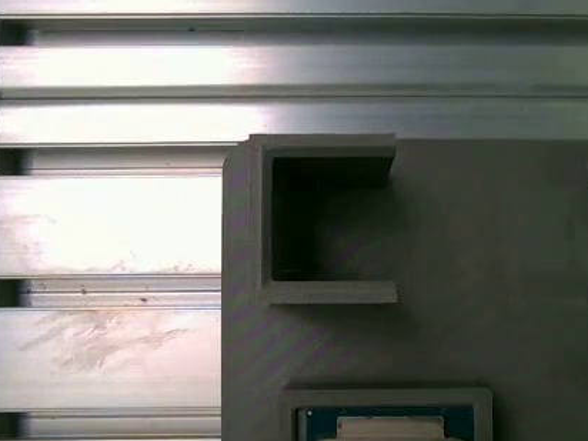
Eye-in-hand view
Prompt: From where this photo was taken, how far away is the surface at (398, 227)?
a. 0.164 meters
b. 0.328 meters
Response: a

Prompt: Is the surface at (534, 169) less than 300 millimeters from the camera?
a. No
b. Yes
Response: b

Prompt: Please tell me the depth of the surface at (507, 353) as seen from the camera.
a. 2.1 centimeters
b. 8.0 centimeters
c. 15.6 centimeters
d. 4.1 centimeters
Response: c

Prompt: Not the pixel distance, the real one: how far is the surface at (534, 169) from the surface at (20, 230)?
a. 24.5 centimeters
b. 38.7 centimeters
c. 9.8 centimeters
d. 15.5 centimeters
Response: d

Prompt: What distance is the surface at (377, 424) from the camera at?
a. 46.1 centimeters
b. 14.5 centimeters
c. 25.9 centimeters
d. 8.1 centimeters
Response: b

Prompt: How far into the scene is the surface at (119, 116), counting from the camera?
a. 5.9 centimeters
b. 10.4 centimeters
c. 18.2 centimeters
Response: c

